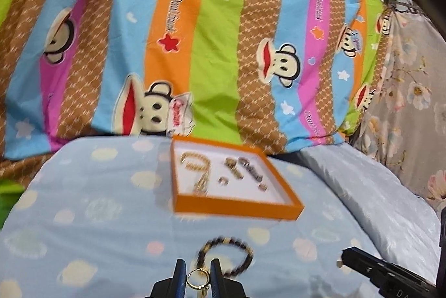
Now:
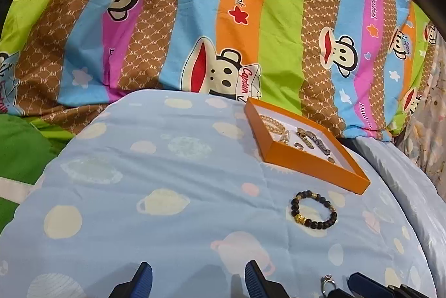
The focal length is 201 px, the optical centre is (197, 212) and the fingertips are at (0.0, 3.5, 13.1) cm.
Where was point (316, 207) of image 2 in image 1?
[228, 252]
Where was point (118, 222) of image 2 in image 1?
[45, 293]
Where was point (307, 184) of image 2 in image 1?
[222, 228]
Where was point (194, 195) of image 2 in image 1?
[102, 262]
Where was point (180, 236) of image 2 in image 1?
out of view
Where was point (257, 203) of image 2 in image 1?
[160, 262]
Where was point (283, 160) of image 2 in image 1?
[194, 208]
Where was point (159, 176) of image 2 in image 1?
[74, 247]
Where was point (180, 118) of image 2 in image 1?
[101, 175]
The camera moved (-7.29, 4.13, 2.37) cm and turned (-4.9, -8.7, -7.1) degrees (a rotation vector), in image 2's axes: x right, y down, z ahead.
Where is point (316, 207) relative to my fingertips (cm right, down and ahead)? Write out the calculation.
In image 1: (228, 252)
Lens distortion: too large to triangulate
Depth by eye ≈ 21.0 cm
Right of the camera ≈ 14.2 cm
Down from the camera ≈ -0.6 cm
From the fingertips = (right, down, depth) − fingertips = (14.2, -0.6, 21.0) − (0.0, 3.5, 13.1) = (14.2, -4.1, 7.9) cm
Between the fingers? no
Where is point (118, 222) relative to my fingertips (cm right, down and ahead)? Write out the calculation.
In image 1: (45, 293)
Lens distortion: too large to triangulate
Depth by eye ≈ 14.9 cm
Right of the camera ≈ -6.2 cm
Down from the camera ≈ 0.8 cm
From the fingertips = (right, down, depth) − fingertips = (-6.2, 0.8, 14.9) − (0.0, 3.5, 13.1) = (-6.2, -2.7, 1.8) cm
Between the fingers? no
